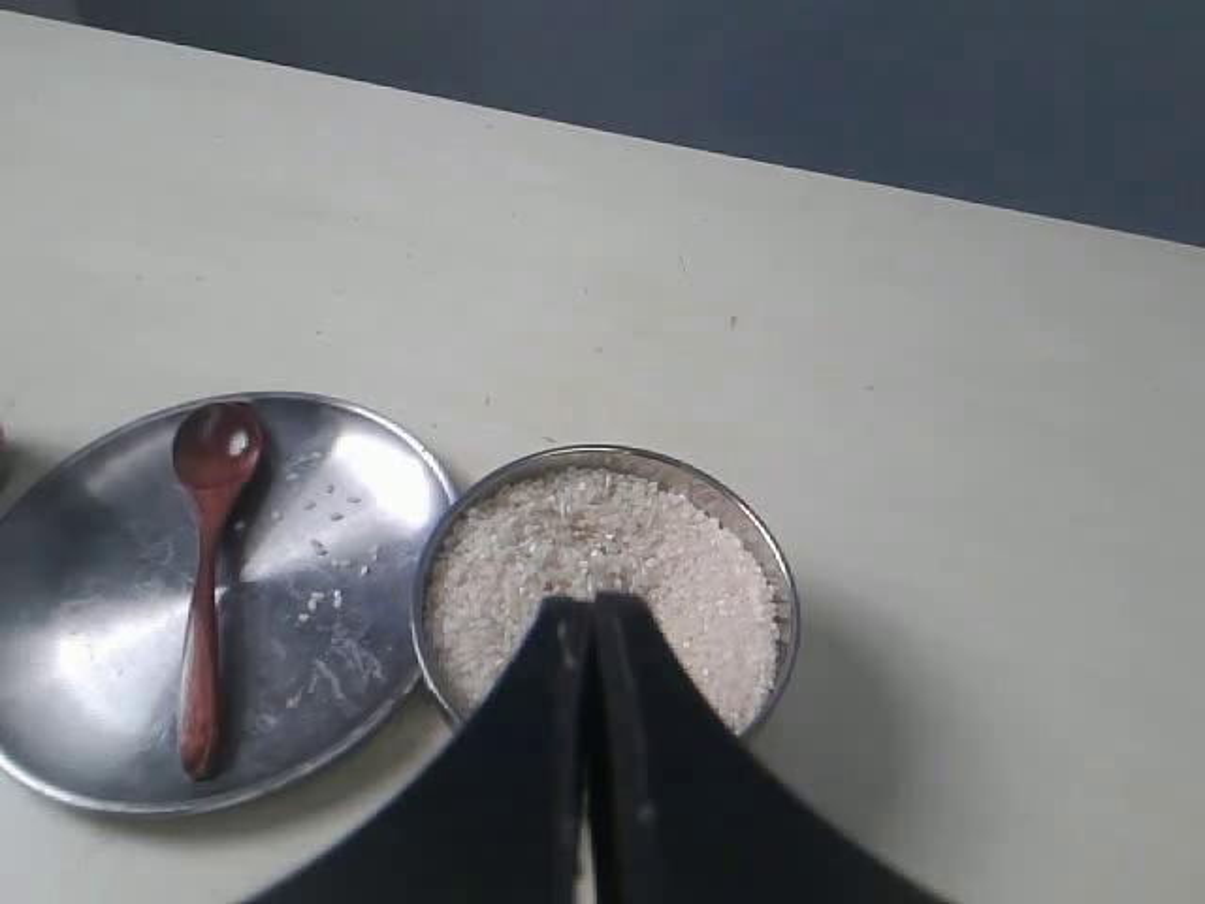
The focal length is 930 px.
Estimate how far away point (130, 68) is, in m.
0.699
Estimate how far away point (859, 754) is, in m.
0.365
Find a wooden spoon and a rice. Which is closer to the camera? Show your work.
Wooden spoon: pixel (219, 437), depth ≈ 43.7 cm
Rice: pixel (578, 532), depth ≈ 37.1 cm
Comparison: 37.1 < 43.7
Closer: rice
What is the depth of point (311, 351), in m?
0.504
